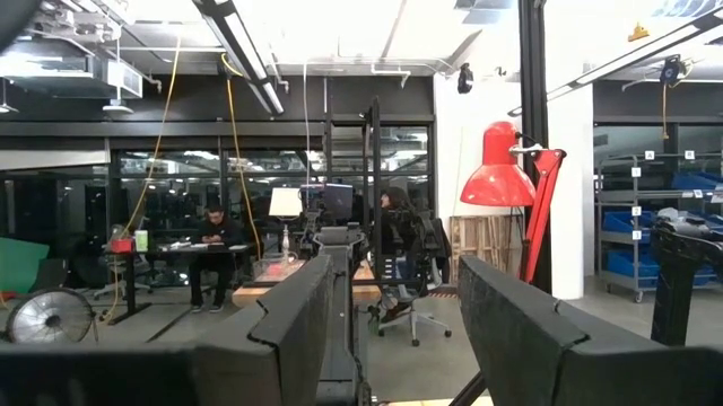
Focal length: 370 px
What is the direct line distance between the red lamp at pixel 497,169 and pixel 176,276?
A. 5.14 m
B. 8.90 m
A
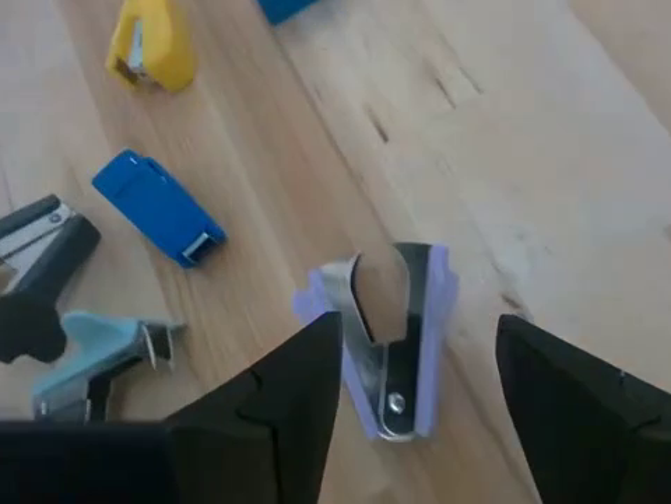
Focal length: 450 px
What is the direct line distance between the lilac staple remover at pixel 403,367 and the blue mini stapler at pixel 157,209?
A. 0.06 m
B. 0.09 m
B
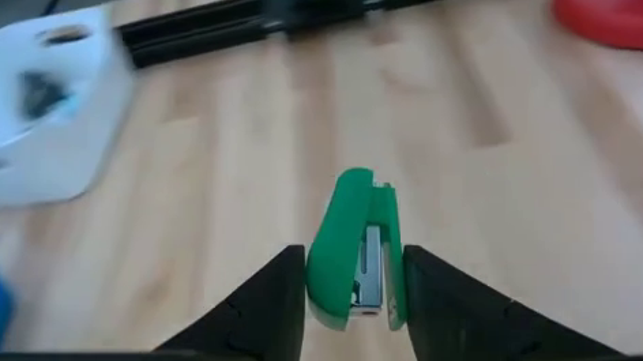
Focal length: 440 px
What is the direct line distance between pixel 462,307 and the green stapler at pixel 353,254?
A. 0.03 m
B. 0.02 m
A
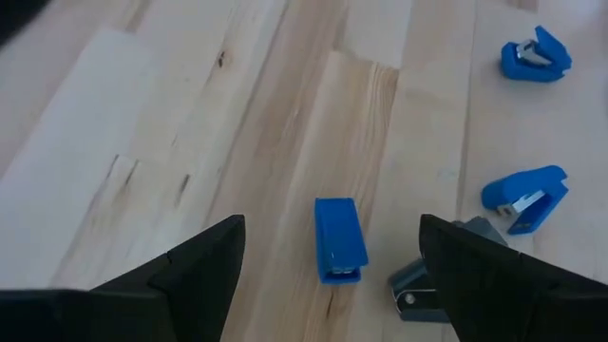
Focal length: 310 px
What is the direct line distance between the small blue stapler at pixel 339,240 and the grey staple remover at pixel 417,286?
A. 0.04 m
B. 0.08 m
A
